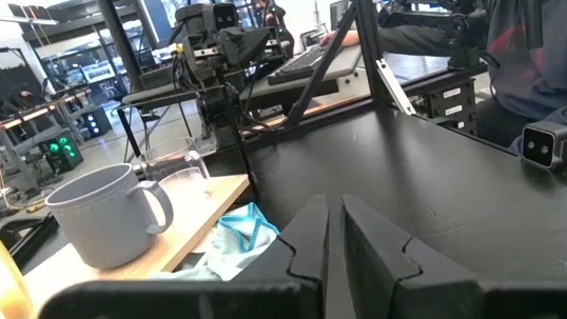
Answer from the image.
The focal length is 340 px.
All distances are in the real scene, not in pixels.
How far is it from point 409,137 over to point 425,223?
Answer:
24.7 centimetres
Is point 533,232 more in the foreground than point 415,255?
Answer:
No
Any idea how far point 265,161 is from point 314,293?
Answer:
61.6 centimetres
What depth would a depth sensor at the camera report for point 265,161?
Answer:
66.6 centimetres
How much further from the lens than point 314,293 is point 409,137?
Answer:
52.2 centimetres
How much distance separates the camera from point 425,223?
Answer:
36.2 centimetres
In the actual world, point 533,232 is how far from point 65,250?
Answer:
53.9 centimetres
